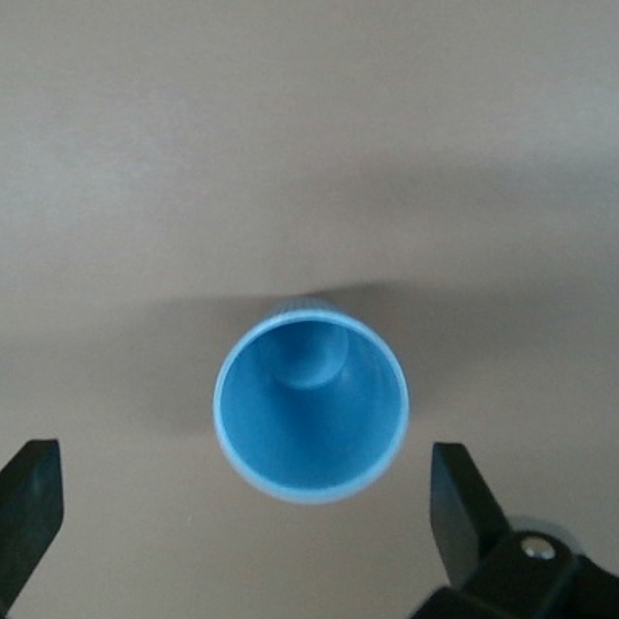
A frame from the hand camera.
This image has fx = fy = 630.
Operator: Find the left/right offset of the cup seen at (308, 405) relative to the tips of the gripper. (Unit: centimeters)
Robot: About 2.3 centimeters to the right.
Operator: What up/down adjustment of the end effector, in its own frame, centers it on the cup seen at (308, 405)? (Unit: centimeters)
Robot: Shift 4.6 centimeters down.
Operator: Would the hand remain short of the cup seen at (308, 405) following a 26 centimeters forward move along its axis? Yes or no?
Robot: no
